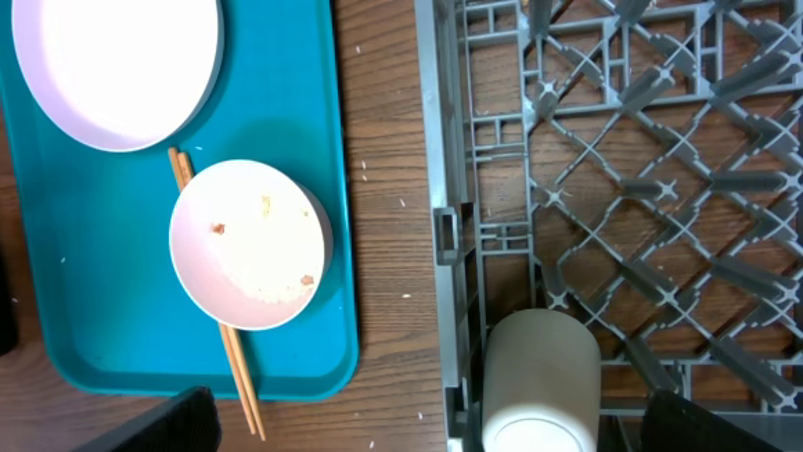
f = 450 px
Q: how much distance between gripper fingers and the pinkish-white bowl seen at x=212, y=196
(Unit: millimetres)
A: Distance is 291 millimetres.
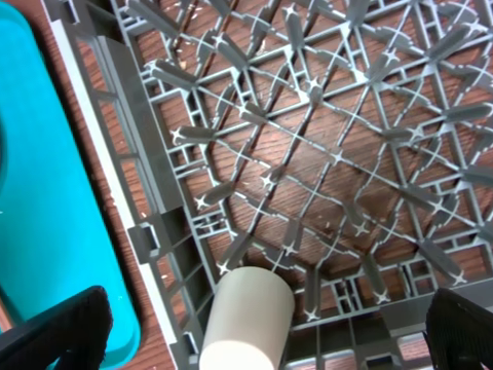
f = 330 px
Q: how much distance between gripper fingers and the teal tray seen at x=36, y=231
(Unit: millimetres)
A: Distance is 381 millimetres.
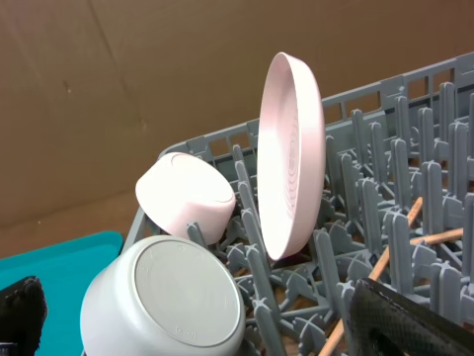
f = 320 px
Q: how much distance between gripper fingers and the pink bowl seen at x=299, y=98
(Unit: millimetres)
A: Distance is 172 millimetres.
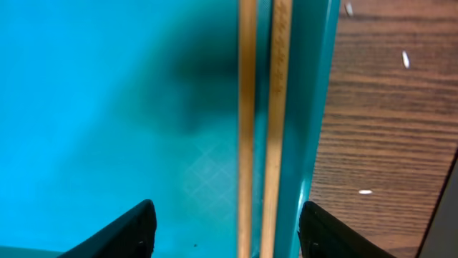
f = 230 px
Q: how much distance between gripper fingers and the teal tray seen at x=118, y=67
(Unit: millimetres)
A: Distance is 88 millimetres.
